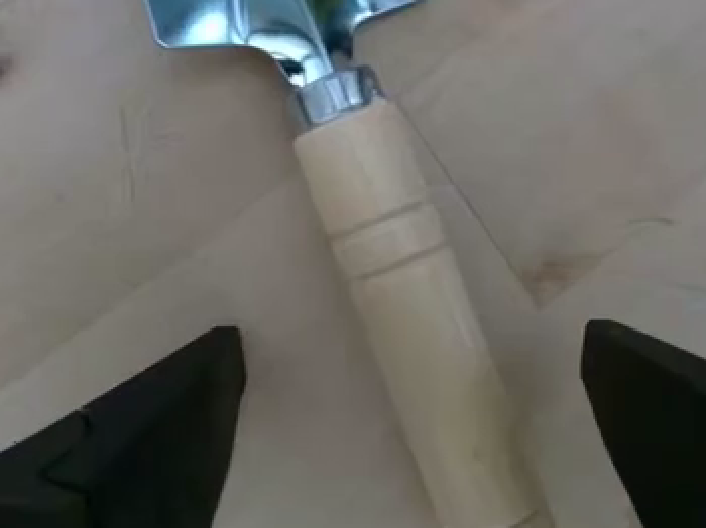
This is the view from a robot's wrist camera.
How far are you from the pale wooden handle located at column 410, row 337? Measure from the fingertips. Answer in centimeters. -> I estimate 1.5 centimeters.
